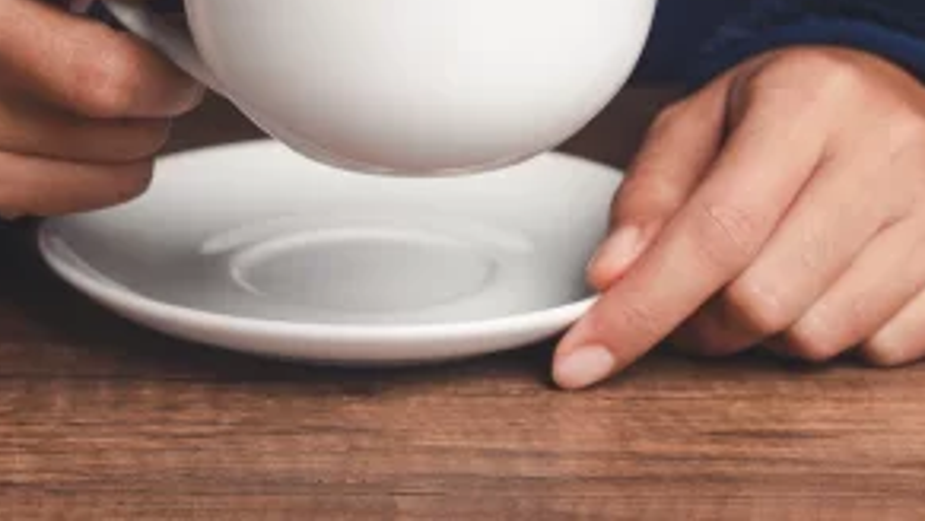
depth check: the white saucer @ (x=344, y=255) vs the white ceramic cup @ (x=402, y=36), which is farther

white saucer

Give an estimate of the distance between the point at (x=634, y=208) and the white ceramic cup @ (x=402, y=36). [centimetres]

12.9

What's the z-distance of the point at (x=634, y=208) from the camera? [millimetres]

747

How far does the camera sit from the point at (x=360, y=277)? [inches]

29.7

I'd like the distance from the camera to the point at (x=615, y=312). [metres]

0.714

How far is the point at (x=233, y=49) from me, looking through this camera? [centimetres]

67.3

